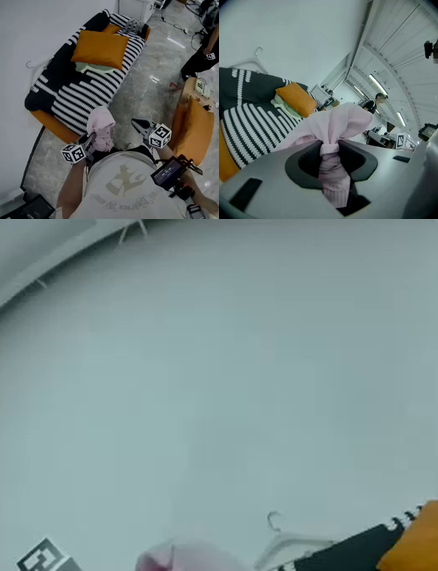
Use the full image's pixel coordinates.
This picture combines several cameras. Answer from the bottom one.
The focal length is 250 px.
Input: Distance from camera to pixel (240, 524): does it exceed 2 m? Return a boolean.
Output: false
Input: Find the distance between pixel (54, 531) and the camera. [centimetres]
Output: It's about 108.0 cm away.
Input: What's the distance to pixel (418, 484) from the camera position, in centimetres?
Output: Around 82.3 cm.
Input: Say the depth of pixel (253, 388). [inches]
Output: About 44.6 in.
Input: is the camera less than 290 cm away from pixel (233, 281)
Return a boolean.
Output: true
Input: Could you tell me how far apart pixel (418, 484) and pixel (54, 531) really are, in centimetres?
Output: Just about 175.5 cm.
